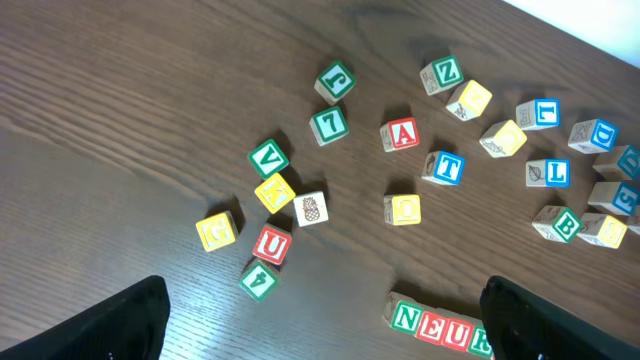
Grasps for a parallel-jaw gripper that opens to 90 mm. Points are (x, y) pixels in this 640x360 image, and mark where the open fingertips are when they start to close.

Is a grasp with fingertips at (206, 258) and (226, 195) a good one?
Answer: Yes

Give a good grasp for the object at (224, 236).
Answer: [[195, 238], [246, 219]]

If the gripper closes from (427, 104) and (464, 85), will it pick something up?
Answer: No

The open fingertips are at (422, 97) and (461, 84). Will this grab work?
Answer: No

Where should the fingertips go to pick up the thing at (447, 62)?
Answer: [[425, 110], [447, 49]]

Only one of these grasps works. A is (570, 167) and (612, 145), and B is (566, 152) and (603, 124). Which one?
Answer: B

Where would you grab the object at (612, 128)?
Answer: [[578, 168], [589, 108]]

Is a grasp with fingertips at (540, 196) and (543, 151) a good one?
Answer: Yes

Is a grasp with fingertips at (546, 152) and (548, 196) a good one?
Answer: Yes

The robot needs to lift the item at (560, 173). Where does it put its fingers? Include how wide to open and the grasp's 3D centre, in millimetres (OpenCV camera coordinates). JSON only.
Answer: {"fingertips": [[538, 145], [543, 202]], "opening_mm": 67, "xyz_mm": [260, -8, 384]}

